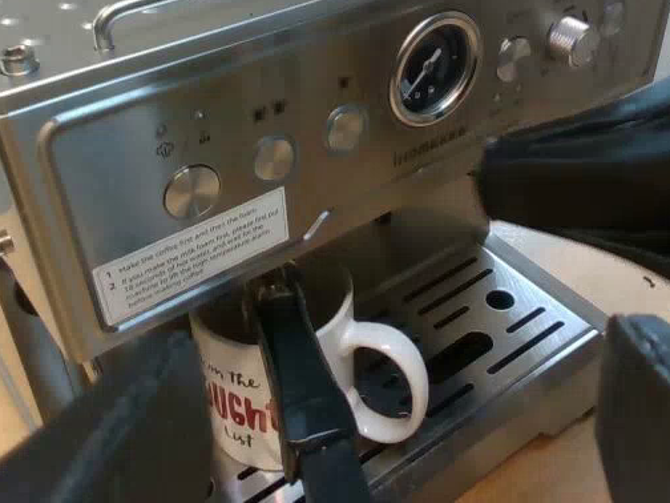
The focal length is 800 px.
The overall length of the white instruction label works out to 0.068 m.
distance from the white mug at [243, 422] to the drip tray at [509, 355] is roughly 0.170 m
The real-world distance between the espresso machine at [223, 73] and the white instruction label at [161, 270] is approximately 0.069 m.
Comparing the white instruction label and the white mug, the more distant object is the white mug.
The photo places the espresso machine at a depth of 0.240 m.
